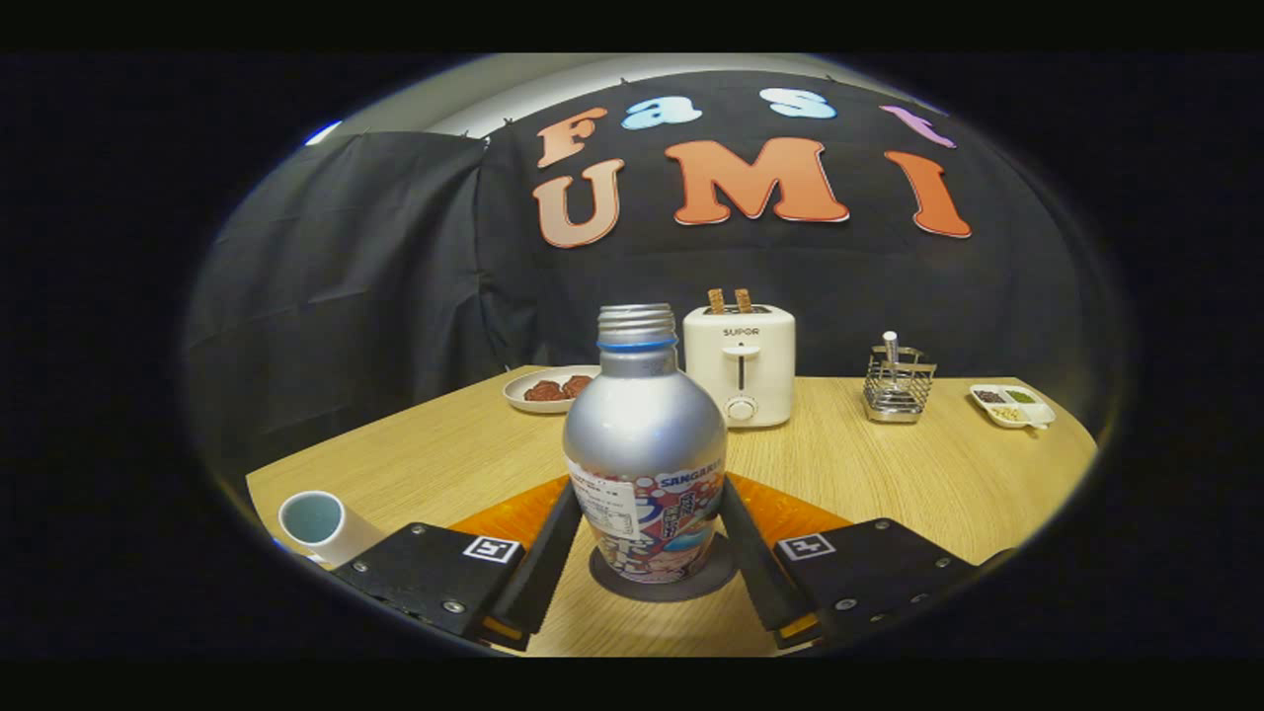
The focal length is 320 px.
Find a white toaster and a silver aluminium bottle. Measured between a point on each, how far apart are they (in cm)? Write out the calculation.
White toaster: at (739, 344), depth ≈ 32.7 cm
Silver aluminium bottle: at (647, 433), depth ≈ 10.0 cm
Gap across the image ≈ 11.4 cm
Depth gap = 32.7 − 10.0 = 22.7 cm
Straight-line distance = √(gap across the image² + depth gap²) = √(11.4² + 22.7²) = 25.4 cm
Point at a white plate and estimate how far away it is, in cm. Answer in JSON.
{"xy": [559, 373], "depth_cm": 63.7}
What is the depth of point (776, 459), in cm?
29.0
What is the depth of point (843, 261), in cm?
49.6
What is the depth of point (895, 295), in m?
0.469
